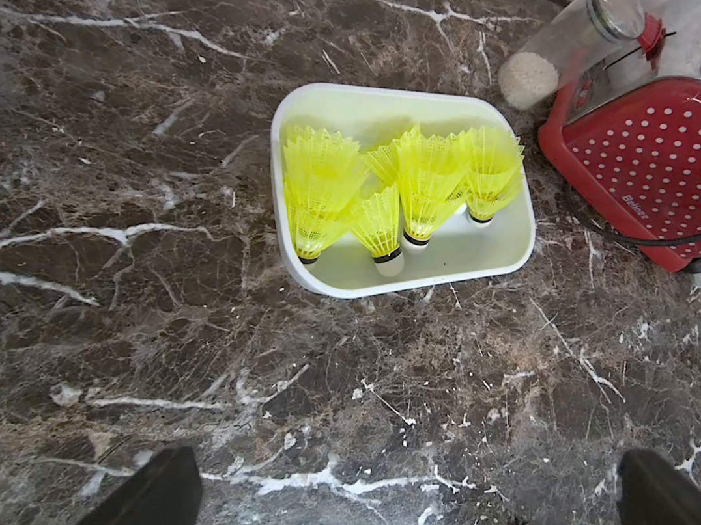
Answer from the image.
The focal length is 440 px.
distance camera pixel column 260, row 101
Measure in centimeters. 39.5 centimeters
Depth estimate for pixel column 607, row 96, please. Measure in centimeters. 43.0 centimeters
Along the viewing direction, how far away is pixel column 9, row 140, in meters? 0.327 meters
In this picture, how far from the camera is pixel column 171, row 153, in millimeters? 362 millimeters
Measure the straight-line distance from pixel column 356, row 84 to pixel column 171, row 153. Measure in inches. 7.3 inches
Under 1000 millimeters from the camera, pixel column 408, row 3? Yes
